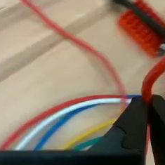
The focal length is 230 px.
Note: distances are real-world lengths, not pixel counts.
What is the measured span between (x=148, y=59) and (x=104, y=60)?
0.188ft

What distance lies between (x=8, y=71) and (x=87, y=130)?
0.303ft

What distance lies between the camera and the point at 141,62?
26.2 cm

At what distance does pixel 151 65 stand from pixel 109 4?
0.090 meters

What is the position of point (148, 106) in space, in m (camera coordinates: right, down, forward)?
(0.026, 0.010, 0.089)

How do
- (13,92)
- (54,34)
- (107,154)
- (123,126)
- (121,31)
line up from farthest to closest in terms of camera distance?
1. (121,31)
2. (54,34)
3. (13,92)
4. (123,126)
5. (107,154)

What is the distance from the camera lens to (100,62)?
248 millimetres

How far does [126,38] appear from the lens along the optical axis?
10.41 inches

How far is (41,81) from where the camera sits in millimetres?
228

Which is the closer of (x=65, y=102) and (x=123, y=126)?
(x=123, y=126)

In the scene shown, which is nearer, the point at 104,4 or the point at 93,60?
the point at 93,60

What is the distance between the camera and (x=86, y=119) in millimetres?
229

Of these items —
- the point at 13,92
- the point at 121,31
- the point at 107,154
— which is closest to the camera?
the point at 107,154

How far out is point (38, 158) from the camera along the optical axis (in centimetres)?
3.7

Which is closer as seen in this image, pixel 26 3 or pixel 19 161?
pixel 19 161

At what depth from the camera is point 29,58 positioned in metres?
0.230

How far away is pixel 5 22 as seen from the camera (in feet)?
0.764

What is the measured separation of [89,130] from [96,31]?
10.9cm

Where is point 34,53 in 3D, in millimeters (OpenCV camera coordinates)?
(-45, -29, 233)

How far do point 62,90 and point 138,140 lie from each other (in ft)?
0.566

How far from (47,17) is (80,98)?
9.2cm

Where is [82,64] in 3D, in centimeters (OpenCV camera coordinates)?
(0.1, -1.9, 24.3)

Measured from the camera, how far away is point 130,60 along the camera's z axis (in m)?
0.259
